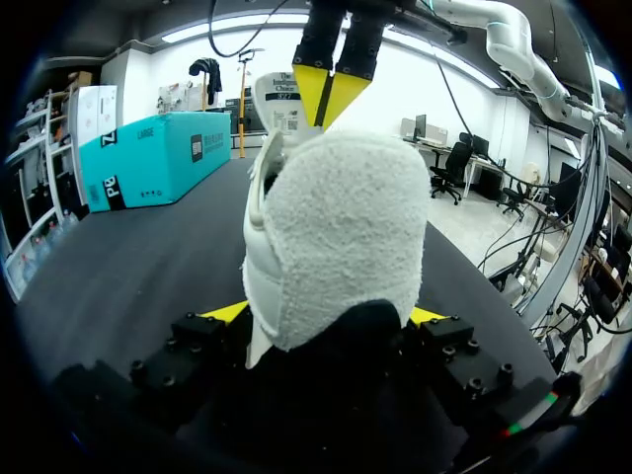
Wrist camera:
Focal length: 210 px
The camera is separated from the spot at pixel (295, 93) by 4.2in.
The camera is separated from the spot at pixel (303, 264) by 2.2in.
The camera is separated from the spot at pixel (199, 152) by 14.8in.
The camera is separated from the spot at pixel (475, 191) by 133.8in.
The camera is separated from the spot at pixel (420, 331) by 2.8in.
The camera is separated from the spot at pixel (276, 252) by 2.3in.
